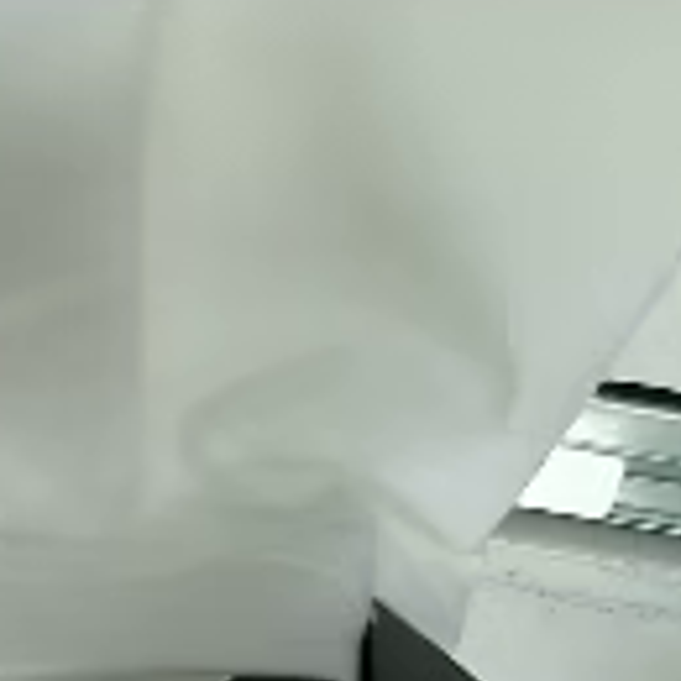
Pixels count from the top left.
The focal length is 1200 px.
is point <489, 605> closer than 50 cm to the camera
Yes or no?

Yes.

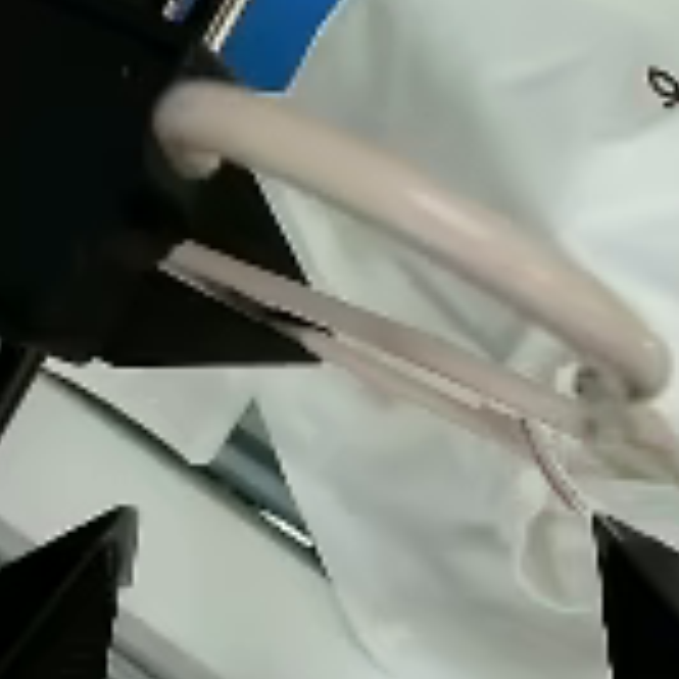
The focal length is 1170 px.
is point <661, 257> closer than 30 cm to the camera
Yes or no?

No.

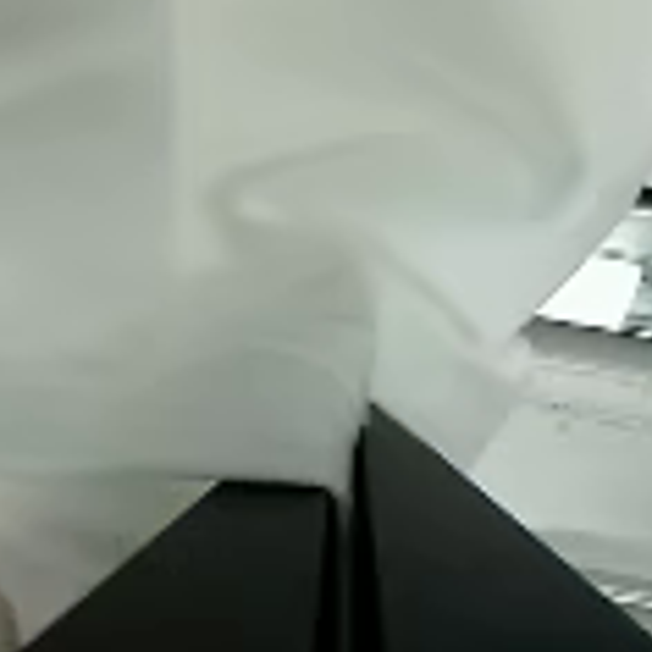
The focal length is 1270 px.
is point <516, 494> closer than 30 cm to the camera
Yes or no?

No.

